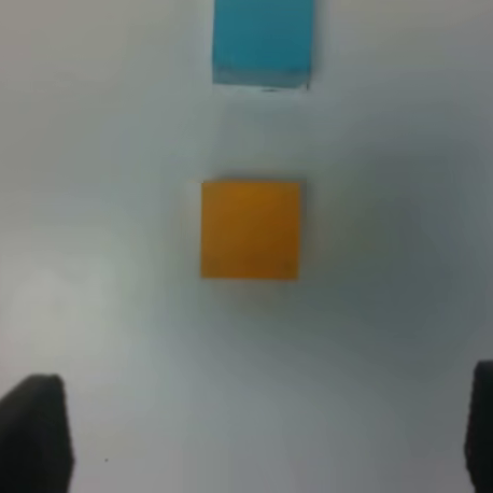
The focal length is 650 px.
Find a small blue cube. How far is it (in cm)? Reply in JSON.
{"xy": [263, 13], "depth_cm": 26.8}
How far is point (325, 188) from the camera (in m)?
0.305
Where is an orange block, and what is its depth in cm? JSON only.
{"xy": [251, 217], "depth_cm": 26.5}
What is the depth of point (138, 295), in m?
0.298
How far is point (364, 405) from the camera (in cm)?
30.3
